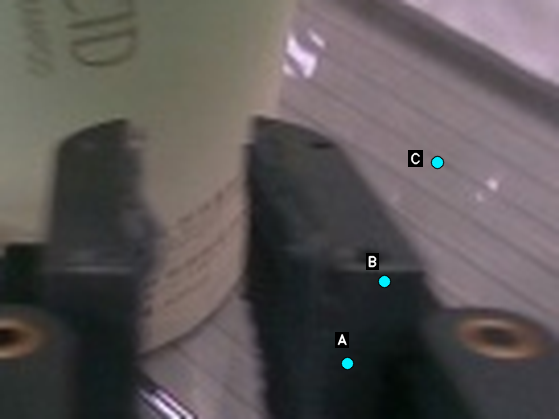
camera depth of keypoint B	8.1 centimetres
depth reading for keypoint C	24.0 centimetres
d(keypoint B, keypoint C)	16.3 centimetres
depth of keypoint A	8.2 centimetres
